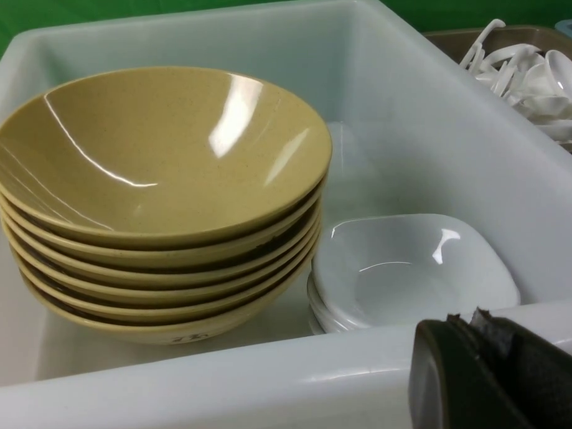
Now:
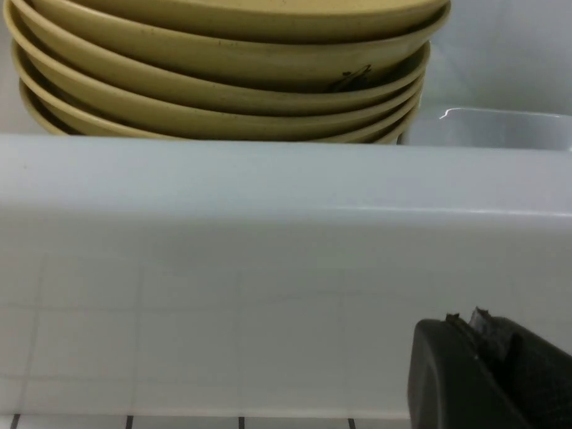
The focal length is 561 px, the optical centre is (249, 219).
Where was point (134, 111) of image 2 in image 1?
[115, 298]
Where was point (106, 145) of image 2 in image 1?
[112, 380]
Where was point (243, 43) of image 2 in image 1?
[184, 250]
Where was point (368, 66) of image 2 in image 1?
[273, 236]
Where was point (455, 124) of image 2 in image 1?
[354, 233]
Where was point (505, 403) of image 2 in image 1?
on the gripper
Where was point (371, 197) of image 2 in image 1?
[270, 387]
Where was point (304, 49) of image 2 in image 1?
[226, 244]
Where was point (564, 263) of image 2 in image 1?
[390, 399]
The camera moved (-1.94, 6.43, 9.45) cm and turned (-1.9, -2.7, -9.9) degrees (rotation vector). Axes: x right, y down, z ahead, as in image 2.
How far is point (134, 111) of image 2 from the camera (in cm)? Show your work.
In image 1: (115, 298)
Lens distortion: small
Corrected for the turn = (115, 298) rotated by (1.9, 2.7, 9.9) degrees = (133, 257)
Shift in y = 257 - 111 = 146 px
Pixels from centre = 257 - 219 = 38 px
Depth = (focal length × move down - pixels from centre × move ahead) / shift = (561 × 6.43 - 38 × 9.45) / 146 = (3607.23 - 359.1) / 146 = 3248.13 / 146 = 22.2 cm
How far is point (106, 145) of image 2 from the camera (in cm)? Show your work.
In image 1: (112, 380)
Lens distortion: small
Corrected for the turn = (112, 380) rotated by (1.9, 2.7, 9.9) degrees = (117, 335)
Shift in y = 335 - 145 = 190 px
Pixels from centre = 335 - 219 = 116 px
Depth = (focal length × move down - pixels from centre × move ahead) / shift = (561 × 6.43 - 116 × 9.45) / 190 = (3607.23 - 1096.2) / 190 = 2511.03 / 190 = 13.2 cm
